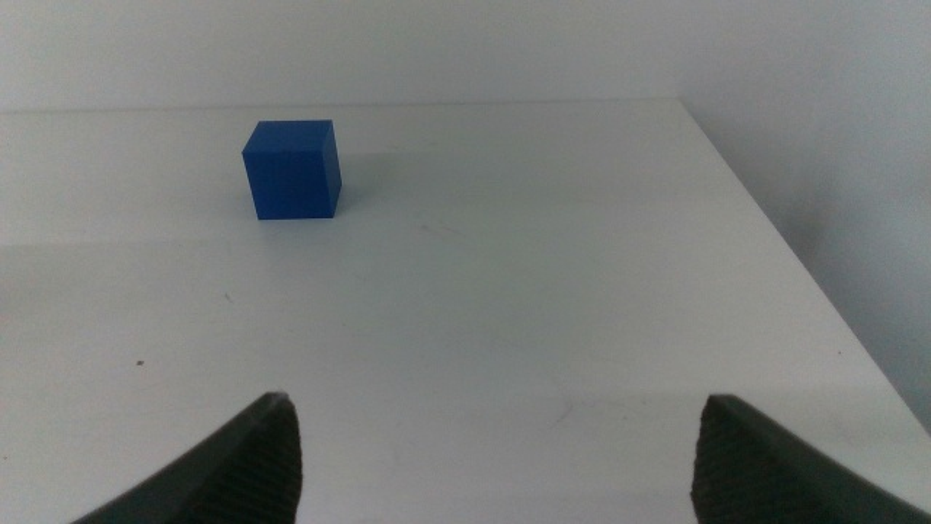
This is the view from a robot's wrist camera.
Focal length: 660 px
Q: how much distance between gripper fingers and the blue cube
A rough figure will do. Tell me briefly.
A: Right now, the blue cube is 0.35 m from the gripper tips.
